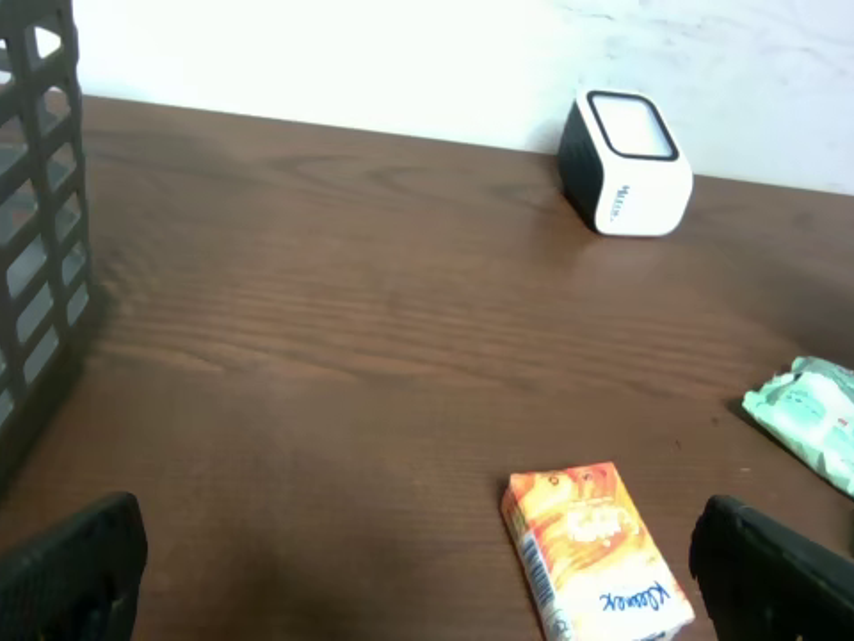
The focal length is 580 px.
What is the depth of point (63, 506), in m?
0.242
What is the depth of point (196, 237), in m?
0.399
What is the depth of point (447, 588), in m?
0.244
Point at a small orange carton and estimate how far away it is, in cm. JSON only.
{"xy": [611, 597], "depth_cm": 22.6}
